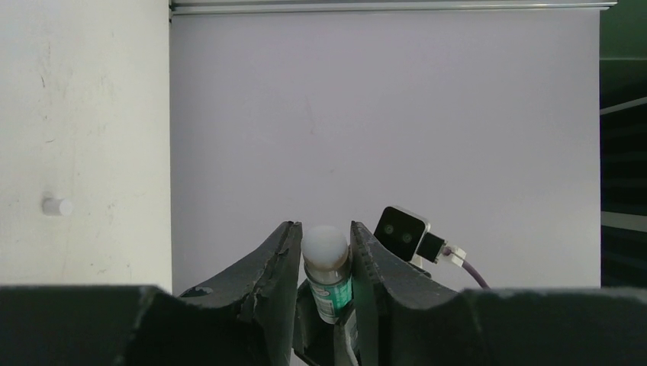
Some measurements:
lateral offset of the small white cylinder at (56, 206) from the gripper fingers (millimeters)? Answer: Around 318 mm to the left.
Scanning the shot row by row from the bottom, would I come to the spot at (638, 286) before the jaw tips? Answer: Yes.
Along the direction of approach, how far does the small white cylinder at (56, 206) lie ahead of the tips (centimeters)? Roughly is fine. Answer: I'd say 14 cm.
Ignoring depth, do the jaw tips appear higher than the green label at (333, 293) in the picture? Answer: Yes.
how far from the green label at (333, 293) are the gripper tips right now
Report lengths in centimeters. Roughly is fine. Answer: Around 3 cm, I'd say.
